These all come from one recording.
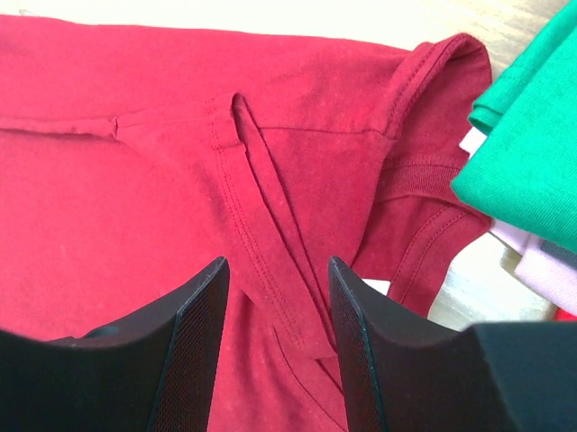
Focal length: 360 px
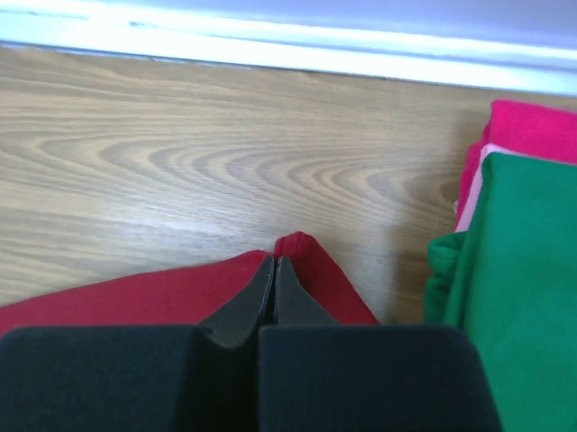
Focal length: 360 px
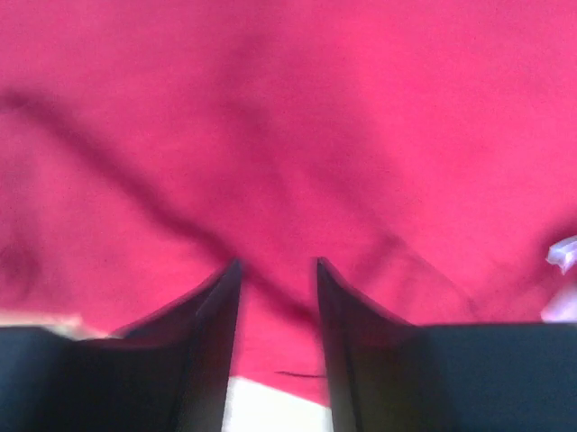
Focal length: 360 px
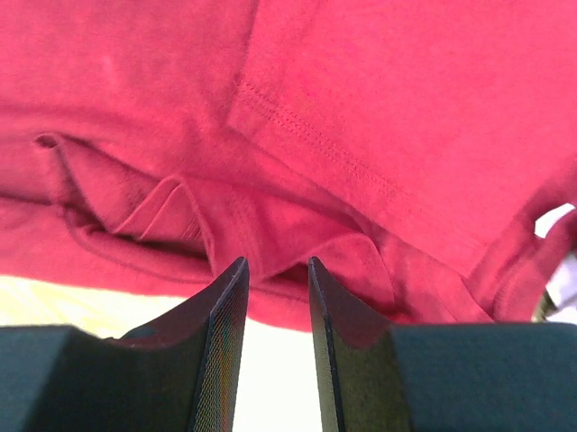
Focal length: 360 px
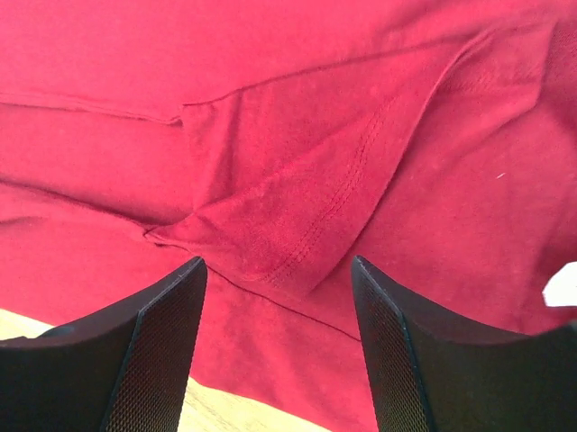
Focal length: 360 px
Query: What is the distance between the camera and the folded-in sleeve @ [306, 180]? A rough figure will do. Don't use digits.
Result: one hundred ninety-eight millimetres
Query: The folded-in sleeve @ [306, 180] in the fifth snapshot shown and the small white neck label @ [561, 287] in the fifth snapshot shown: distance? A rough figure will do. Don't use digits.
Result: one hundred thirty-five millimetres
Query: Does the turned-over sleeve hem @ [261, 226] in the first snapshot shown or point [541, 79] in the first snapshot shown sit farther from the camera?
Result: the turned-over sleeve hem @ [261, 226] in the first snapshot shown
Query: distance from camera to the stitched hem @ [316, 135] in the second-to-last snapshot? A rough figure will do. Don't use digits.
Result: one hundred eighty-eight millimetres
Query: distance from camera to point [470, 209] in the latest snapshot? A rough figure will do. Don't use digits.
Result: one hundred seventy-nine millimetres
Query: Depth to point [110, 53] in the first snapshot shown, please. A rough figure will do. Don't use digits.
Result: two hundred eighty-two millimetres
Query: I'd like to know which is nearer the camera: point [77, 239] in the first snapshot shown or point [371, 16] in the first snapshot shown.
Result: point [371, 16] in the first snapshot shown
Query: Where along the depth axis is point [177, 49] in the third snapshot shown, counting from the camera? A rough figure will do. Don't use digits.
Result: one hundred thirty-nine millimetres
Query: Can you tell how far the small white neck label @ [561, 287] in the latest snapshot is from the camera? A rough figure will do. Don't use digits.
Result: one hundred sixty-seven millimetres
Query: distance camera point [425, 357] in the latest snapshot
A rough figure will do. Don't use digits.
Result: sixty-eight millimetres
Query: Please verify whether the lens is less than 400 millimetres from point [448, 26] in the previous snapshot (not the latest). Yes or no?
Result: yes
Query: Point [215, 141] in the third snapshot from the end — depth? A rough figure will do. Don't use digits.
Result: one hundred fifty-eight millimetres
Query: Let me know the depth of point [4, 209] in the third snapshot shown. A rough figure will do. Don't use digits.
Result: one hundred sixty-two millimetres
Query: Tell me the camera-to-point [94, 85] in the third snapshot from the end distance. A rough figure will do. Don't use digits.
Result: one hundred forty-two millimetres
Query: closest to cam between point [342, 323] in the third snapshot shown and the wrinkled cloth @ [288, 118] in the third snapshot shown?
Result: point [342, 323] in the third snapshot shown
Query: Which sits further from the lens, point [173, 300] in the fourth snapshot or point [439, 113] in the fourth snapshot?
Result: point [173, 300] in the fourth snapshot
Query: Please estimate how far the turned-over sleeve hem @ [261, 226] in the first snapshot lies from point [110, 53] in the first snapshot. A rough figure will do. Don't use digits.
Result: one hundred ninety-three millimetres
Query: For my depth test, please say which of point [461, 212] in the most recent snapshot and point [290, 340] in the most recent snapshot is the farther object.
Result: point [290, 340] in the most recent snapshot
